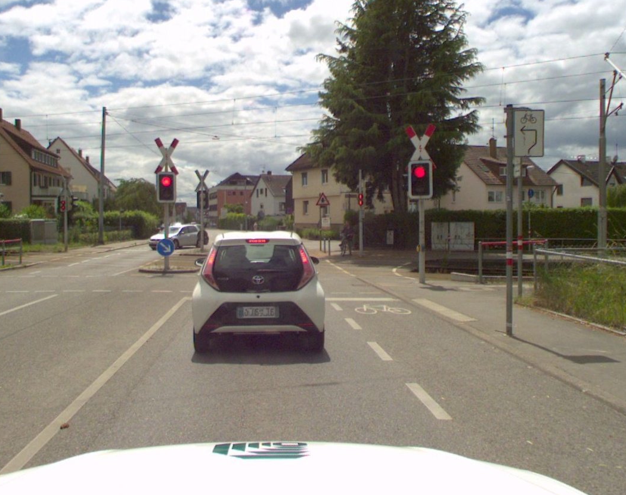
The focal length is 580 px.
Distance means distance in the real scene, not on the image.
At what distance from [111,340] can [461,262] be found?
782 inches

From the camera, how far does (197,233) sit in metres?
31.3

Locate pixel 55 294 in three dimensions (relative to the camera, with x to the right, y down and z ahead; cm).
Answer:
(-592, 105, 1271)

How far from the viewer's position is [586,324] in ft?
29.1

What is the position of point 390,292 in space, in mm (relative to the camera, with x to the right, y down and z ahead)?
(1698, 1002, 13629)

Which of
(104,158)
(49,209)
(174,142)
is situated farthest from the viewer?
(49,209)

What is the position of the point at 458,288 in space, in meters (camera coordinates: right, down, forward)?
(3.34, 0.95, 14.17)

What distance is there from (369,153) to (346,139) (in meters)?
1.43

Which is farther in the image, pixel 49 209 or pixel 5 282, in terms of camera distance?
pixel 49 209

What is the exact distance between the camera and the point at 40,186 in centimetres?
5707

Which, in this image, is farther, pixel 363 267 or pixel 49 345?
pixel 363 267

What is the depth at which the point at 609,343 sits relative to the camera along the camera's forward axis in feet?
24.7

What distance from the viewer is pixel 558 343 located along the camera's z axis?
300 inches

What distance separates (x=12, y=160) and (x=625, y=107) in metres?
51.4

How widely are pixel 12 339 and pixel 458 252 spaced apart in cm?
2336

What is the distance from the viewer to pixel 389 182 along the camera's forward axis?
3379 centimetres

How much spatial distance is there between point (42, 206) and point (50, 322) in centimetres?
5507

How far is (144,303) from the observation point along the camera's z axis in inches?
440

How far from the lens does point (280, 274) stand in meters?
6.91

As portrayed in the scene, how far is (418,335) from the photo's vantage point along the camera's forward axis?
826cm

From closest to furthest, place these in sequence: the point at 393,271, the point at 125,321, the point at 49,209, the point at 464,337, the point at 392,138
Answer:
the point at 464,337 → the point at 125,321 → the point at 393,271 → the point at 392,138 → the point at 49,209

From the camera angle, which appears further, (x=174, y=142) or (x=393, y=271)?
(x=393, y=271)

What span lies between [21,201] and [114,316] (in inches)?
1994
